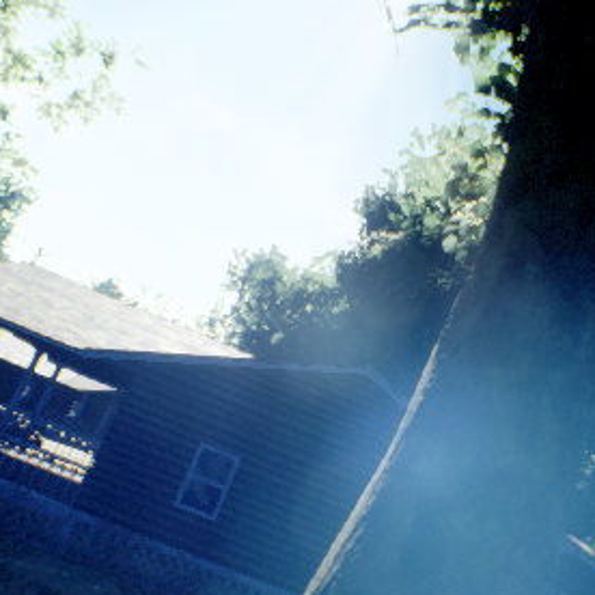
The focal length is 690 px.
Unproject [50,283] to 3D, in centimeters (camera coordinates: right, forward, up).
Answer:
(-707, 2129, 24)

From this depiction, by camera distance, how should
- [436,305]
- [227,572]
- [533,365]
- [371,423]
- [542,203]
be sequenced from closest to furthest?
[533,365] → [542,203] → [227,572] → [371,423] → [436,305]

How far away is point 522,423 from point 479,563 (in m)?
1.55

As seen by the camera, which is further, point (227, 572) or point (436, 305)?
point (436, 305)

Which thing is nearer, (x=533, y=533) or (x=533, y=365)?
(x=533, y=533)

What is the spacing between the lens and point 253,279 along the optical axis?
3292cm

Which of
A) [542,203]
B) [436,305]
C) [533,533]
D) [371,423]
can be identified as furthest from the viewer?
[436,305]

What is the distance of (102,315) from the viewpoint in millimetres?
19989

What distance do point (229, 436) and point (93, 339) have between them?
4.12m

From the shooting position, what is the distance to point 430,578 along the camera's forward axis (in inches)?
258

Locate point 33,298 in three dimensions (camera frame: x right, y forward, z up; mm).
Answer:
(-6766, 19028, -184)

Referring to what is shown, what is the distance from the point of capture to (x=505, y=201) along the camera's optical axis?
8543mm

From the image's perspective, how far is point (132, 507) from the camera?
52.7ft

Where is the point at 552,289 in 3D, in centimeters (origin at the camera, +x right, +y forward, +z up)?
(291, 759, 6)

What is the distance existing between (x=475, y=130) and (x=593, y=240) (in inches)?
434

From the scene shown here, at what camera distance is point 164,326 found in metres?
21.6

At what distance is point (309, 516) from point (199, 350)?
21.0 ft

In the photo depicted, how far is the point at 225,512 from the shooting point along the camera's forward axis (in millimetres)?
16113

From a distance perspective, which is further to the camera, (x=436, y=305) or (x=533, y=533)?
(x=436, y=305)

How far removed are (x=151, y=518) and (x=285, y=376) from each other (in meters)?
4.57

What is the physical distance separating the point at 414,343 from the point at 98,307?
16.1 meters

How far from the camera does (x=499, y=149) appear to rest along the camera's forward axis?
16385 millimetres

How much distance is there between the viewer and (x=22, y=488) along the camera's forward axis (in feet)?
53.3
